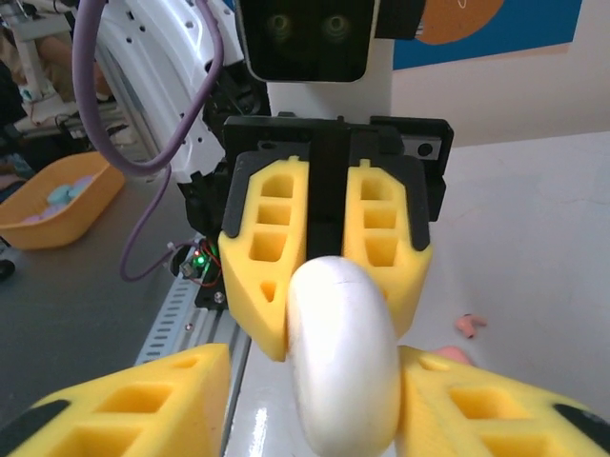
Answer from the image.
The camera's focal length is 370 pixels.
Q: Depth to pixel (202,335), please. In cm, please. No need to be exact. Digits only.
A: 44
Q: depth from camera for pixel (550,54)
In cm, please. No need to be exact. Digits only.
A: 62
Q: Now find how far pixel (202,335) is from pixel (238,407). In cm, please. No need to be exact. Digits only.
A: 11
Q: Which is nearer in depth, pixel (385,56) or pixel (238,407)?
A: pixel (385,56)
